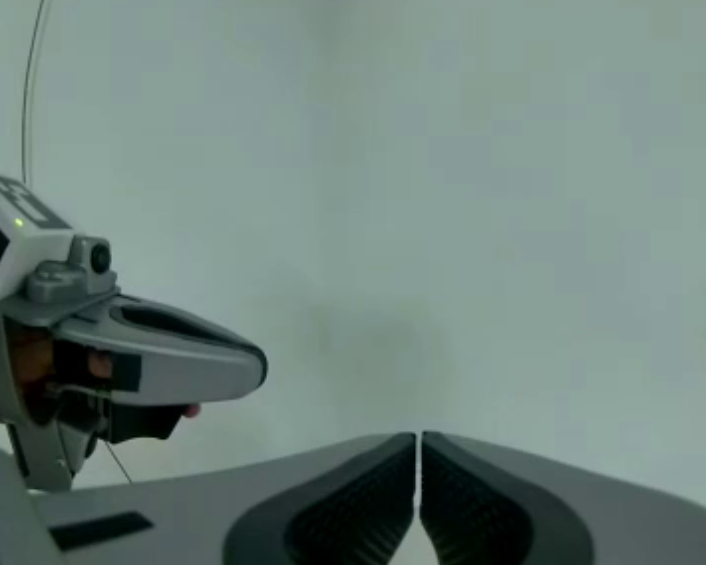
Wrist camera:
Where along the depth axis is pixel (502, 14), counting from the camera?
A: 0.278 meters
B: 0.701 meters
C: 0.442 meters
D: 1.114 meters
C
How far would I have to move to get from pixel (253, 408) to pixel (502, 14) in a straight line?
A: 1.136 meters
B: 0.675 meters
A
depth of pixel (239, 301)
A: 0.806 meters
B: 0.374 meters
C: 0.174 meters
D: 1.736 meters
A
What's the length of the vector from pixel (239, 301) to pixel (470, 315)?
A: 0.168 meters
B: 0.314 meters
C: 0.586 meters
C
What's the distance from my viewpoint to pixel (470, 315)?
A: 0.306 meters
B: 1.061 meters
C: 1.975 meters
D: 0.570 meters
D
